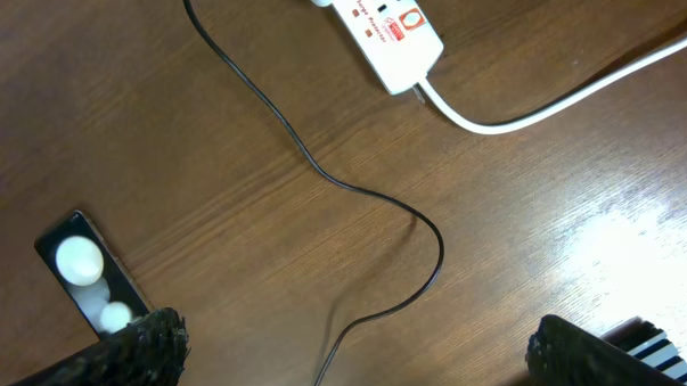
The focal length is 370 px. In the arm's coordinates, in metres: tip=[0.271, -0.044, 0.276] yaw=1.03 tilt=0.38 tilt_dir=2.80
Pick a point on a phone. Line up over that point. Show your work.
Phone: at (88, 280)
Going straight down, the gripper lands at: (384, 214)
Gap right in the image ≈ -0.327 m
Gap up in the image ≈ -0.079 m
Image right, in the arm's axes = (cos(yaw), sin(yaw)) = (cos(1.03), sin(1.03)) = (0.515, 0.857)
Image up, in the arm's axes = (-sin(yaw), cos(yaw)) = (-0.857, 0.515)
Move = gap right * image right + gap up * image up = -0.327 * (0.515, 0.857) + (-0.079) * (-0.857, 0.515) = (-0.101, -0.321) m
New position = tip + move = (0.271, -0.044) + (-0.101, -0.321) = (0.170, -0.365) m
Length of the move = sqrt((-0.101)^2 + (-0.321)^2) = 0.337 m
Already lined up (within 0.02 m)? 0.337 >= 0.02, so no
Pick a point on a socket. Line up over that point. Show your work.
Socket: at (387, 23)
Going straight down, the gripper lands at: (384, 214)
Gap right in the image ≈ 0.002 m
Gap up in the image ≈ 0.181 m
Image right, in the arm's axes = (cos(yaw), sin(yaw)) = (cos(1.03), sin(1.03)) = (0.515, 0.857)
Image up, in the arm's axes = (-sin(yaw), cos(yaw)) = (-0.857, 0.515)
Move = gap right * image right + gap up * image up = 0.002 * (0.515, 0.857) + 0.181 * (-0.857, 0.515) = (-0.154, 0.095) m
New position = tip + move = (0.271, -0.044) + (-0.154, 0.095) = (0.117, 0.051) m
Length of the move = sqrt((-0.154)^2 + 0.095^2) = 0.181 m
Already lined up (within 0.02 m)? 0.181 >= 0.02, so no
